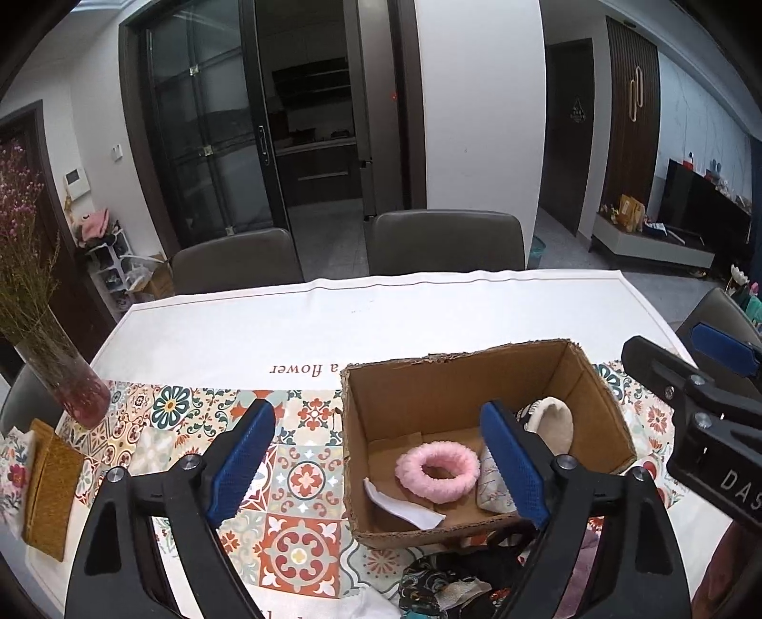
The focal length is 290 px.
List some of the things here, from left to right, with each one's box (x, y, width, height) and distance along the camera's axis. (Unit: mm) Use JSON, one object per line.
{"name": "brown cardboard box", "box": [135, 255, 40, 45], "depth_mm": 1436}
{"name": "dark grey chair", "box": [171, 228, 133, 66], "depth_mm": 659}
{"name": "brown cardboard box", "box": [341, 340, 294, 209], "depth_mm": 300}
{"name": "dark grey chair", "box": [368, 210, 157, 65], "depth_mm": 659}
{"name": "pink fluffy headband", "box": [395, 441, 85, 63], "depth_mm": 278}
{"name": "white slipper", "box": [477, 397, 96, 117], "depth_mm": 246}
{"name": "teal trash can", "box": [527, 236, 19, 33], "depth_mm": 1681}

